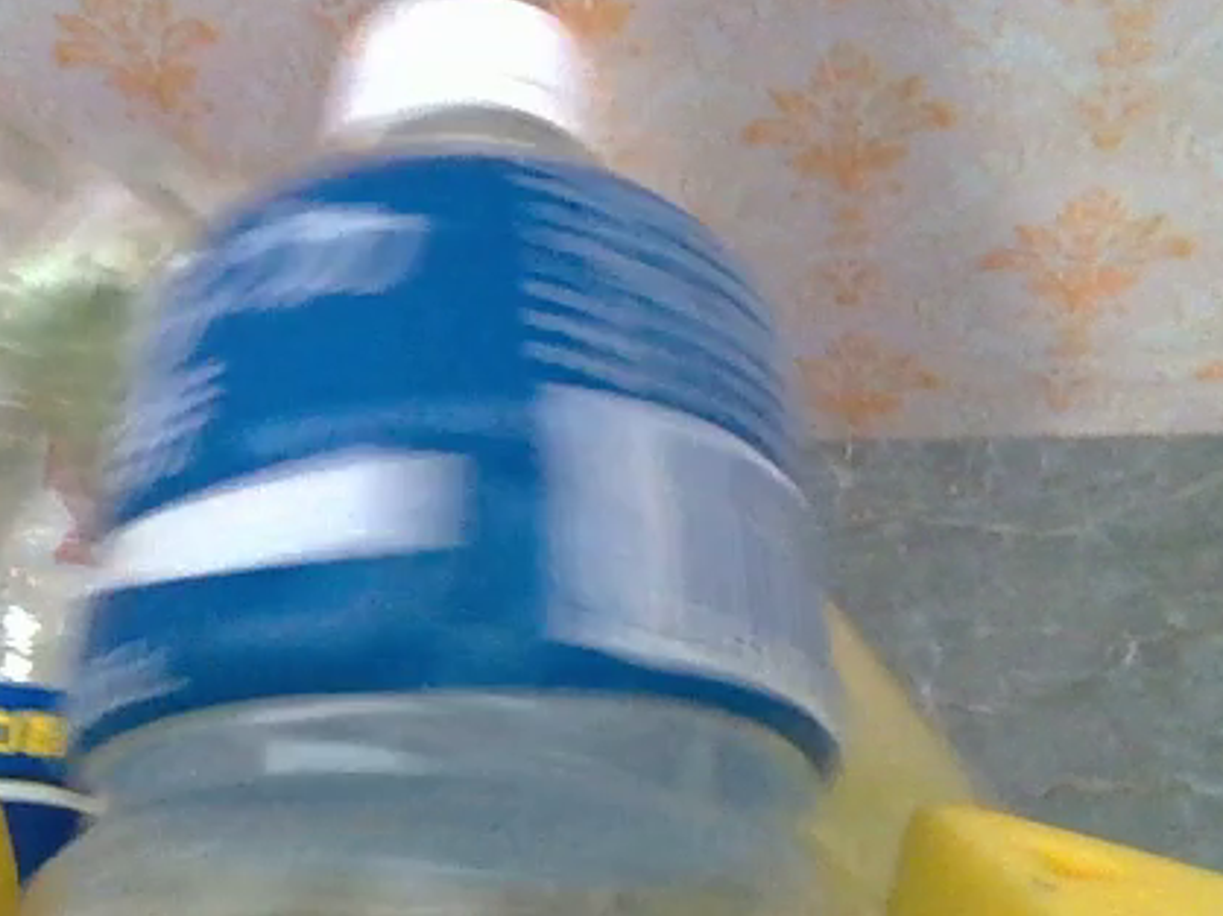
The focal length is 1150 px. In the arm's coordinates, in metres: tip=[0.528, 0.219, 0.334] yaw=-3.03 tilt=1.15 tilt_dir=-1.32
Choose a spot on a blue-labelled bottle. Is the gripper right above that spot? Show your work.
Blue-labelled bottle: at (443, 466)
Going straight down, the gripper lands at: (458, 856)
Error right in the picture ≈ 0.006 m
Error up in the picture ≈ 0.023 m
Picture right, in the arm's axes = (cos(yaw), sin(yaw)) = (cos(-3.03), sin(-3.03)) = (-0.994, -0.111)
Picture up, in the arm's axes = (-sin(yaw), cos(yaw)) = (0.111, -0.994)
Move = error right * picture right + error up * picture up = 0.006 * (-0.994, -0.111) + 0.023 * (0.111, -0.994) = (-0.003, -0.024) m
New position = tip + move = (0.528, 0.219) + (-0.003, -0.024) = (0.525, 0.195) m
Distance to move = sqrt((-0.003)^2 + (-0.024)^2) = 0.024 m
Lined up (within 0.02 m)? 0.024 >= 0.02, so no
